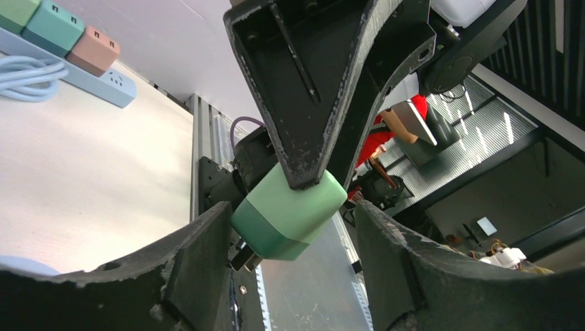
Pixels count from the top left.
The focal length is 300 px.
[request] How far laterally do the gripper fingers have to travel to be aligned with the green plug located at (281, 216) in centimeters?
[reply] 0.5cm left to line up with the green plug located at (281, 216).
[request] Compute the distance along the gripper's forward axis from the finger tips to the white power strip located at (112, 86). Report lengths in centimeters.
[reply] 25.9cm or so.
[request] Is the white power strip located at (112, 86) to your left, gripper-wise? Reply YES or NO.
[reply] YES.
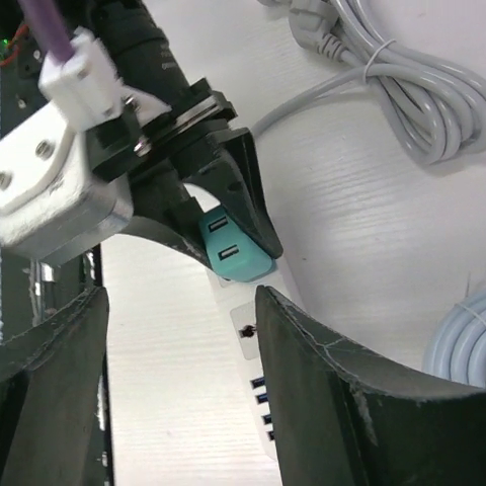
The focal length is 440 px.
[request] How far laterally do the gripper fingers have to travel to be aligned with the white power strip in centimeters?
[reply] 3.4cm right to line up with the white power strip.
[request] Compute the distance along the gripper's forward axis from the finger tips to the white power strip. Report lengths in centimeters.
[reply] 7.7cm or so.
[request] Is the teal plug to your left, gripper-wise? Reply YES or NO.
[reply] NO.
